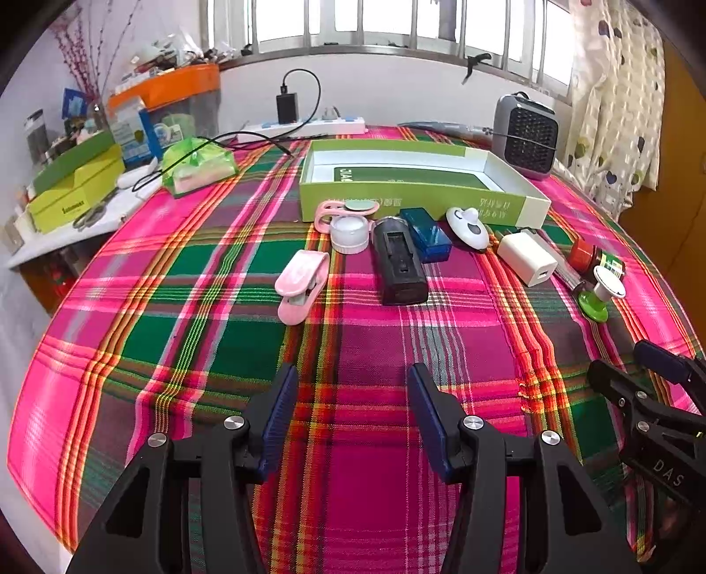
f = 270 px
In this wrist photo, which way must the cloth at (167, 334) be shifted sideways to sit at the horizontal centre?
Right.

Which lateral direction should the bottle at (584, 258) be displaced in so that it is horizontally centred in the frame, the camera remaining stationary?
Left.

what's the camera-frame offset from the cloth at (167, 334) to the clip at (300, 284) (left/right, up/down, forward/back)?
Right: 3.5 inches, up: 1.1 inches and back: 0.2 inches.

